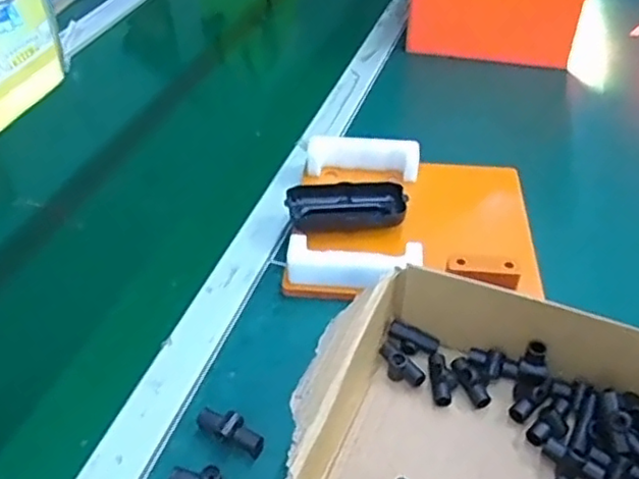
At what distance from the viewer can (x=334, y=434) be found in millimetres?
459

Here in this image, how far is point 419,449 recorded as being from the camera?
46.0 centimetres

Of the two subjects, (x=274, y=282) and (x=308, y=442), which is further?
(x=274, y=282)

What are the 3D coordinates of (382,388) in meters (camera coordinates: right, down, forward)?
(0.048, 0.114, 0.494)

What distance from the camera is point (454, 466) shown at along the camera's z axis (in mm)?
454

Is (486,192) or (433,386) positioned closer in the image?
(433,386)

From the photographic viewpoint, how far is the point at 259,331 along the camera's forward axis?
543 mm

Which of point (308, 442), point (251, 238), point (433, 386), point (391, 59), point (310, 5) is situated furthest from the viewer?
point (310, 5)

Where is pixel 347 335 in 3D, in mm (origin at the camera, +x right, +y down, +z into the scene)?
(19, 66, 443)

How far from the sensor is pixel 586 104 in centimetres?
81.1

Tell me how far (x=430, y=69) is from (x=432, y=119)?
12.7 cm

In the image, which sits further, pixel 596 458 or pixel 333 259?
pixel 333 259

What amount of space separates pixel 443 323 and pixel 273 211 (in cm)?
22.2

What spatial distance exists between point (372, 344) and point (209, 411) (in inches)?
5.33

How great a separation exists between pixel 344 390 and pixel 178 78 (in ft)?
3.313

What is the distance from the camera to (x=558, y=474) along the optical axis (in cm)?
43.9

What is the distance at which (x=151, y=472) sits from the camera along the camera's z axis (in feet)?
1.456

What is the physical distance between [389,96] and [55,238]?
1.409 feet

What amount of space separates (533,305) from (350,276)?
153 mm

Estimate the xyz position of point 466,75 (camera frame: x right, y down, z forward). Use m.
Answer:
(0.192, -0.214, 0.854)

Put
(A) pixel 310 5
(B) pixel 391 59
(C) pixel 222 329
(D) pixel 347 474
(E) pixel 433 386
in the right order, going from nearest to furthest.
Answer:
1. (D) pixel 347 474
2. (E) pixel 433 386
3. (C) pixel 222 329
4. (B) pixel 391 59
5. (A) pixel 310 5

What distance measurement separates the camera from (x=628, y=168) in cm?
71.0

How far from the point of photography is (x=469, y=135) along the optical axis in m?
0.765
